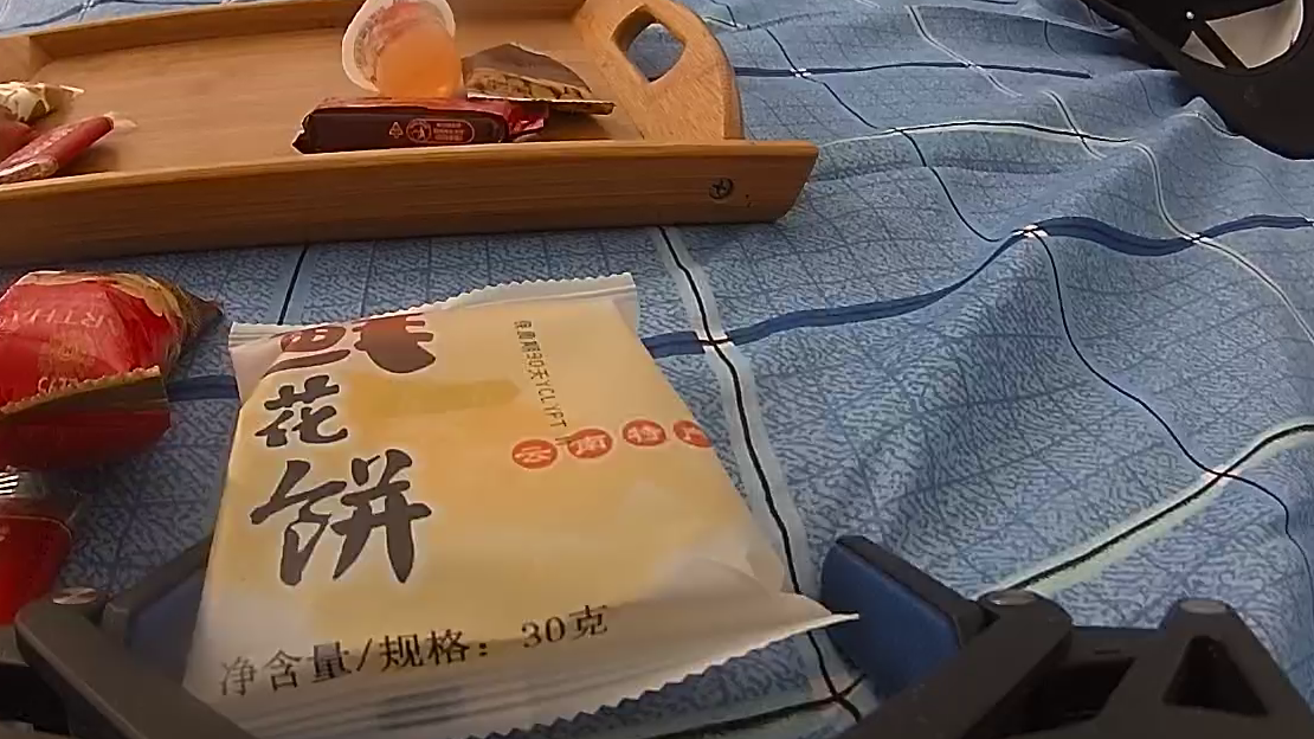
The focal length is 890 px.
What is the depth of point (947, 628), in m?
0.088
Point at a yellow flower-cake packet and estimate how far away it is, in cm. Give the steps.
Position in the image: (467, 502)
Edge pixels: (208, 559), (727, 473)
Apparent size = √((727 − 208)² + (559 − 473)²) = 526 px
True size ≈ 7.6 cm
Depth = focal length × true size ÷ apparent size = 890 × 7.6 ÷ 526 = 12.9 cm
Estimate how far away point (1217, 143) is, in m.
0.358
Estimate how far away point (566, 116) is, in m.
0.318
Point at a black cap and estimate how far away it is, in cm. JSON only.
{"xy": [1236, 17], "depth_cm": 49.6}
